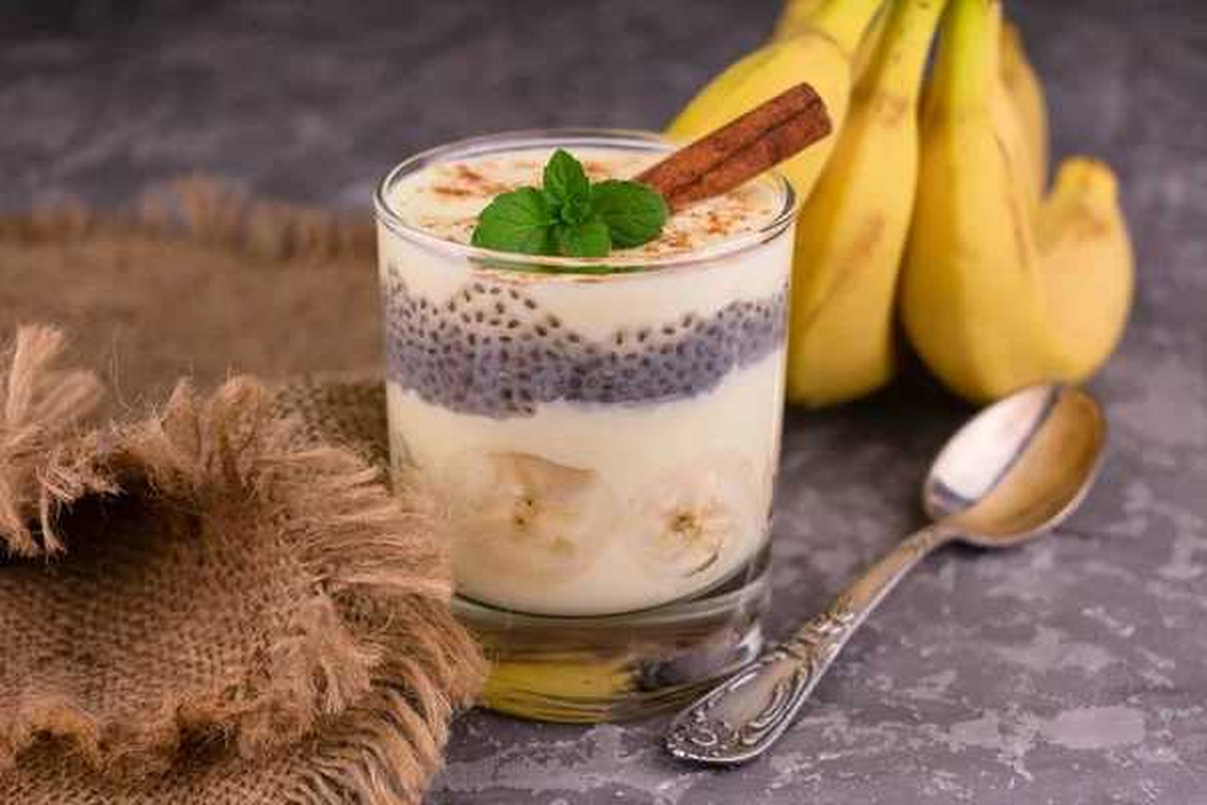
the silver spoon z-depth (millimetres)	487
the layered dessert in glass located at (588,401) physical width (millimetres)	68
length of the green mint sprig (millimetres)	31
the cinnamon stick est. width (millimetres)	10
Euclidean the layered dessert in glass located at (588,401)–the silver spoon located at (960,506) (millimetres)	131
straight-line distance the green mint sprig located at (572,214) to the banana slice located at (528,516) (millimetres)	51
